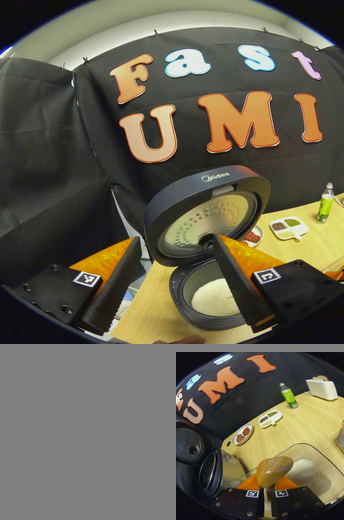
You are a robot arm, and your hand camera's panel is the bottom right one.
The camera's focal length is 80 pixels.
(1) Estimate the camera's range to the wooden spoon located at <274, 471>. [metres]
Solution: Approximately 0.075 metres
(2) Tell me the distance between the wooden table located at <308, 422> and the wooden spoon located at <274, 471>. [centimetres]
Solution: Approximately 33.7 centimetres
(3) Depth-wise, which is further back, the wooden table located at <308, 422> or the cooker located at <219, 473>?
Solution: The wooden table
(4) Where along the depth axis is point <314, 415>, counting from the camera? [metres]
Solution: Approximately 0.299 metres
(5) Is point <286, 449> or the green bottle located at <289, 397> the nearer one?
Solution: Point <286, 449>
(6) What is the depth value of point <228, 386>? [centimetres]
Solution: Approximately 46.2 centimetres
